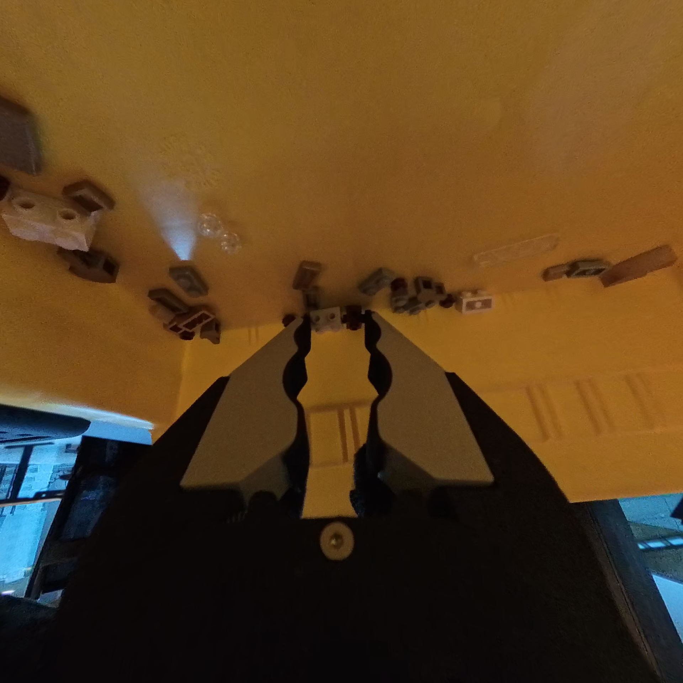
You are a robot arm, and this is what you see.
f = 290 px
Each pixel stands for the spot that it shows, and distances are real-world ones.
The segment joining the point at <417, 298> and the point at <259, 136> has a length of 9 centimeters.
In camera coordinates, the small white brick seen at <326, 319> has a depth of 15 centimeters.
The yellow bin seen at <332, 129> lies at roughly 7 centimeters from the camera.
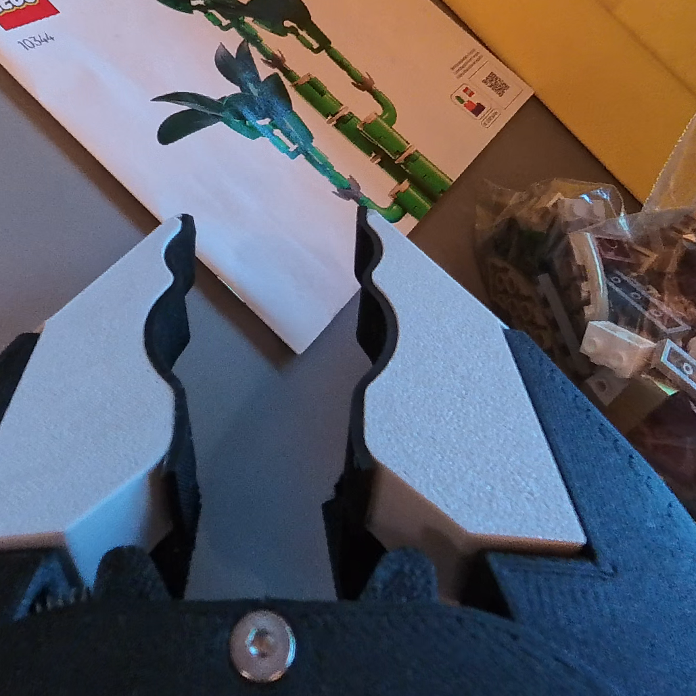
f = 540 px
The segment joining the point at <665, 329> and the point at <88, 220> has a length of 17 centimeters.
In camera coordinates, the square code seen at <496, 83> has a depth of 26 centimeters.
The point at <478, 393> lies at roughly 9 centimeters from the camera.
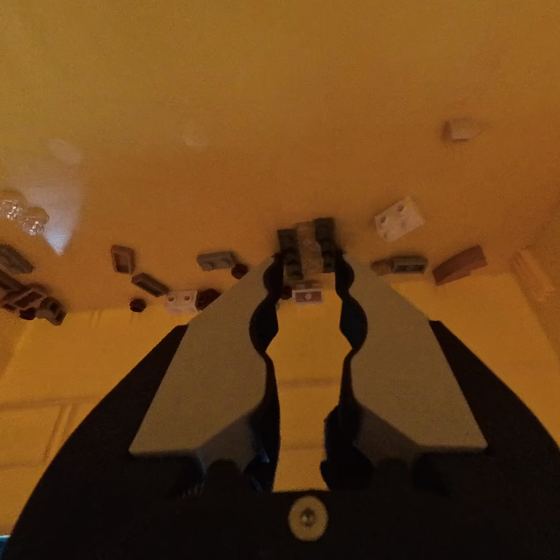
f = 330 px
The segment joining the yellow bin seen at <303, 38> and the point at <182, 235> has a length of 9 centimeters.
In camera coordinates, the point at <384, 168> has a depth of 12 centimeters.
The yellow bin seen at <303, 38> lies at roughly 9 centimeters from the camera.
